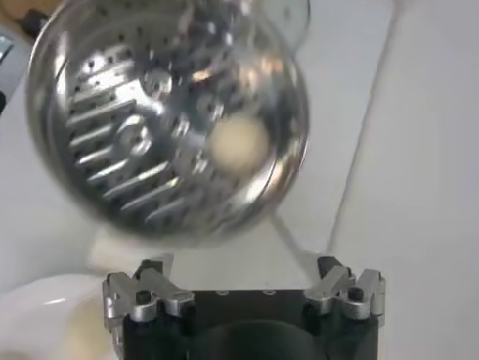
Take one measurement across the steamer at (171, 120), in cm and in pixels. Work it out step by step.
Physical span ≈ 30.8 cm
Endpoints: (29, 120), (308, 120)
Apparent span = 308 - 29 = 279 px
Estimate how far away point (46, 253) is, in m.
0.477
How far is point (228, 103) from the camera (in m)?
0.413
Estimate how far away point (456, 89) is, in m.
0.752
